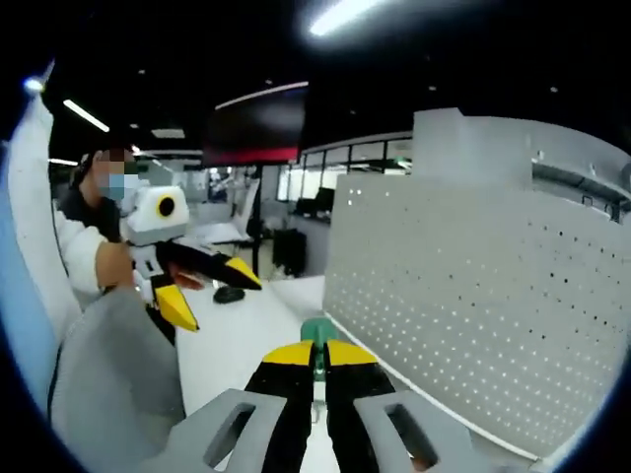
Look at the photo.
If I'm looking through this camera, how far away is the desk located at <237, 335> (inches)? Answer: roughly 16.4 in
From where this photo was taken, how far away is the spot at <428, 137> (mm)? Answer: roughly 2330 mm
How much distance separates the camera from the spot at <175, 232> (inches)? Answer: roughly 8.2 in
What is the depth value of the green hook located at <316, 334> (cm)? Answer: roughly 11.8 cm
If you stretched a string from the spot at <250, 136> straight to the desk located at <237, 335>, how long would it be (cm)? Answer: roughly 74.6 cm
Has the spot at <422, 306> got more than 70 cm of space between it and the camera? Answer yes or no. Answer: no
